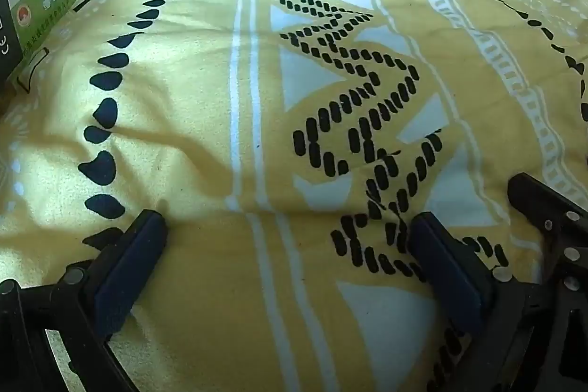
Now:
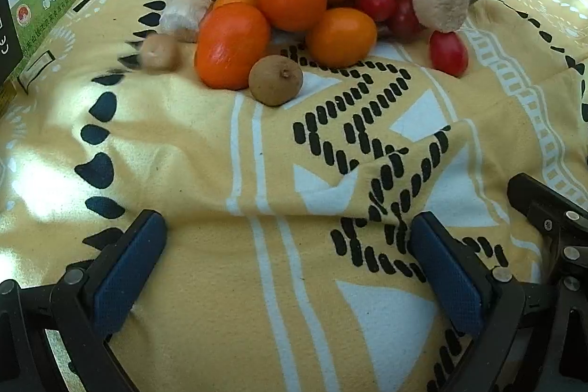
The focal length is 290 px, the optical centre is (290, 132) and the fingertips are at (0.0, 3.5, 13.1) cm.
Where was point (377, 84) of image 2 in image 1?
[385, 85]
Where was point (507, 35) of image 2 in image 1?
[508, 34]
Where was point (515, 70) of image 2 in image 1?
[516, 70]
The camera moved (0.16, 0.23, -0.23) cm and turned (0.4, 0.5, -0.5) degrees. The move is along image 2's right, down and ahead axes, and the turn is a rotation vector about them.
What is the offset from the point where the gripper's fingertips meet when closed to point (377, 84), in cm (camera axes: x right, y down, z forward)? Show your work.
Same point in image 1: (385, 85)
Lens distortion: small
Without the rotation = (385, 85) rotated by (-0.4, -0.5, 0.5) degrees = (382, 88)
Shift in x = 382 − 377 = 5 px, too small to triangulate
Depth by eye ≈ 14.2 cm
Right of the camera ≈ 4.5 cm
Down from the camera ≈ -2.5 cm
Offset = (right, down, depth) − fingertips = (4.5, -2.5, 14.2) − (0.0, 3.5, 13.1) = (4.5, -6.0, 1.1) cm
Between the fingers? no
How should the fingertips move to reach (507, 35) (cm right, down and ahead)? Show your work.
Same point in image 1: (508, 34)
Lens distortion: too large to triangulate
Depth by eye ≈ 17.5 cm
Right of the camera ≈ 17.4 cm
Down from the camera ≈ -7.8 cm
Offset = (right, down, depth) − fingertips = (17.4, -7.8, 17.5) − (0.0, 3.5, 13.1) = (17.4, -11.3, 4.4) cm
Between the fingers? no
